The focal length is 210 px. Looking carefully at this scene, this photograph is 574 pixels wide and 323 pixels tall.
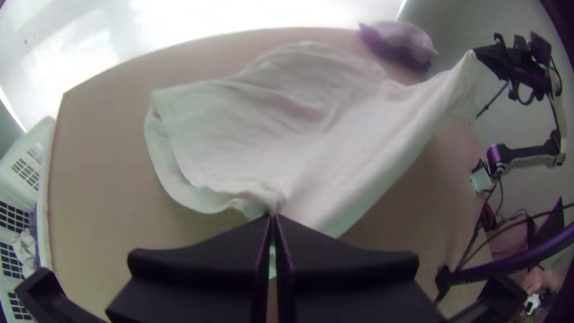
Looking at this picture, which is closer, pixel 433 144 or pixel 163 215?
pixel 163 215

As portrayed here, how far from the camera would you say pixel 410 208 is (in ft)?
1.08

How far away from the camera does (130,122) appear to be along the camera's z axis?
0.954 ft

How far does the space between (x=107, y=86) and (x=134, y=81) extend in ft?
0.26

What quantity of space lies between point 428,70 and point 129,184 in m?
0.95

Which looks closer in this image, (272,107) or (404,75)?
(272,107)

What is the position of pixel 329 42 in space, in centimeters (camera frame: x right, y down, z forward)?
(13.4, -36.2, 55.6)

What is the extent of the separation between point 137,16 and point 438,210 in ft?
3.13

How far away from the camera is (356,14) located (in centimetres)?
80.9

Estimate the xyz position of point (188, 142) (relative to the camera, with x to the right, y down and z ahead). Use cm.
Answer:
(-14.0, -2.8, 27.5)

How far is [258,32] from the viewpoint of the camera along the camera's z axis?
19.82 inches

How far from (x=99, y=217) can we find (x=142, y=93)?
250 mm

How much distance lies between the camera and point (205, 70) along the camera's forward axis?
0.39 meters

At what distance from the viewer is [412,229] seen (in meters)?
0.31

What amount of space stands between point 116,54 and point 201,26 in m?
0.32

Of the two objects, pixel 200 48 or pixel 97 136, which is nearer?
pixel 97 136

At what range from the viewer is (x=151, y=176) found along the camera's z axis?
259mm

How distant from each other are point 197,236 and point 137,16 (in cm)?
67.4

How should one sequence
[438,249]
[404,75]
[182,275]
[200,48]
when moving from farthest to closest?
[404,75] → [200,48] → [438,249] → [182,275]

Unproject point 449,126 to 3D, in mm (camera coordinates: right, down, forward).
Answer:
(514, -111, 510)

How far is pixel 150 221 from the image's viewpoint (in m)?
0.23

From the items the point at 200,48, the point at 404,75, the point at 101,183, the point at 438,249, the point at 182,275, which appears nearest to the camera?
the point at 182,275

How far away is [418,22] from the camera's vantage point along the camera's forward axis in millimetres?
948
